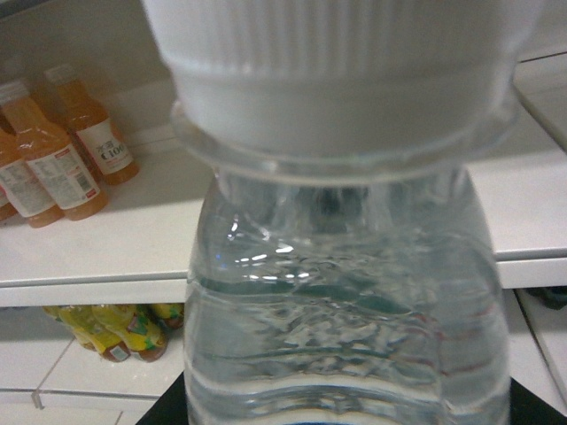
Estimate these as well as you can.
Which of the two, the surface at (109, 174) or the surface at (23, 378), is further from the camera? surface at (23, 378)
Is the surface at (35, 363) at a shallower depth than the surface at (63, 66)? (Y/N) N
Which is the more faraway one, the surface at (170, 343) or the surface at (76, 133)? surface at (170, 343)
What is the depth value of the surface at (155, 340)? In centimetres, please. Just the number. 65.6
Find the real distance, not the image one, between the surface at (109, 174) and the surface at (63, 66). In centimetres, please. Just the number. 18.6
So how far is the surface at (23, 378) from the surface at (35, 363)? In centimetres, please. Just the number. 3.3
